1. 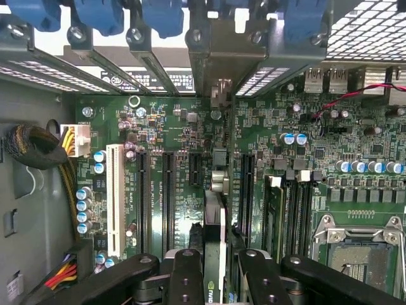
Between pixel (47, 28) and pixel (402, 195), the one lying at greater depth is pixel (402, 195).
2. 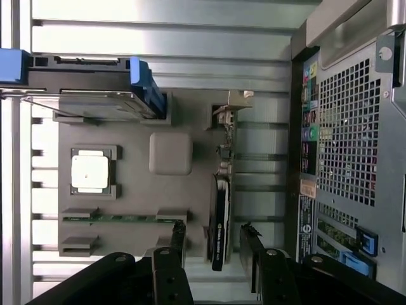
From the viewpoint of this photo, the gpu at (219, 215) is nine inches away.
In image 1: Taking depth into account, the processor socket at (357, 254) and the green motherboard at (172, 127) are seven inches apart.
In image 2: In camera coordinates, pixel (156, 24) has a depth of twelve inches.
